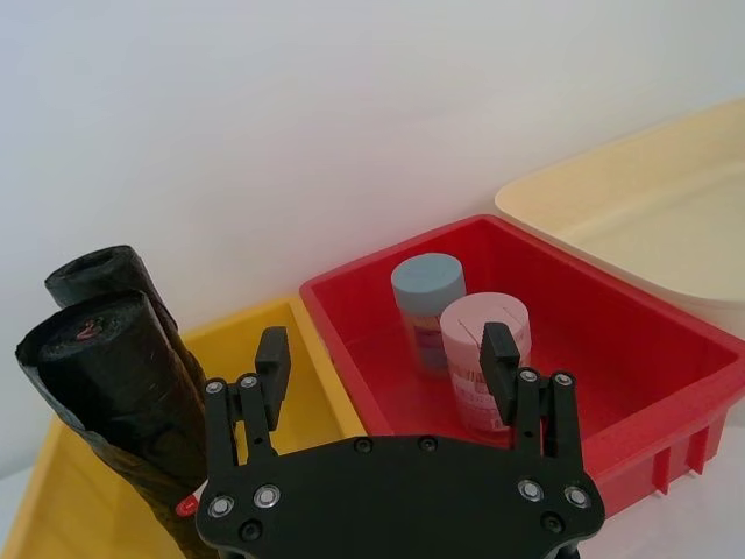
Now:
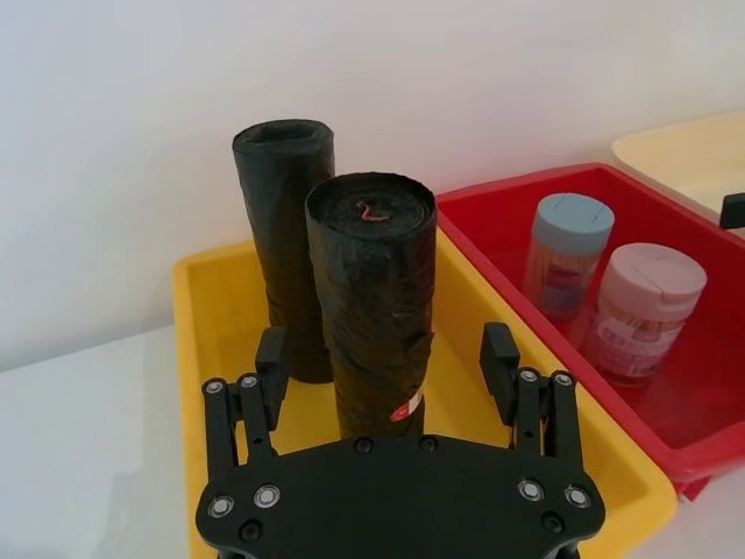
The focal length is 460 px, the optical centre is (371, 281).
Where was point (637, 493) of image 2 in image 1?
out of view
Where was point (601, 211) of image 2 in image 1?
[450, 267]
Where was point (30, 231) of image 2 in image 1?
out of view
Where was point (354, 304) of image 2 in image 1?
[73, 416]
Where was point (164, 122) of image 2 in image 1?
[34, 265]
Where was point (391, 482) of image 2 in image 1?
on the gripper
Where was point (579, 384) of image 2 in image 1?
hidden
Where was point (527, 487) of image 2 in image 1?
on the gripper
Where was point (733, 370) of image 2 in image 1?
[620, 406]
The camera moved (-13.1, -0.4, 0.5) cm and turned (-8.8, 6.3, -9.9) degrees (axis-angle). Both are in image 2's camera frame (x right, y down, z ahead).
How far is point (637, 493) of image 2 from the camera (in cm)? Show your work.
Same point in image 1: out of view, so can't triangulate
Depth by eye ≈ 16.8 cm
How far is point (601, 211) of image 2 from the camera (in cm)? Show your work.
Same point in image 1: (450, 267)
Lens distortion: small
With the camera's turn undone = (450, 267) rotated by (8.8, -6.3, 9.9) degrees = (407, 206)
Shift in x = 407 - 601 = -194 px
Pixels from centre = 407 - 371 = 36 px
Depth = (focal length * move right - pixels from centre * move ahead) / shift = (460 * (-13.1) - 36 * 0.5) / (-194) = (-6026 - 18) / (-194) = -6044 / (-194) = 31.2 cm
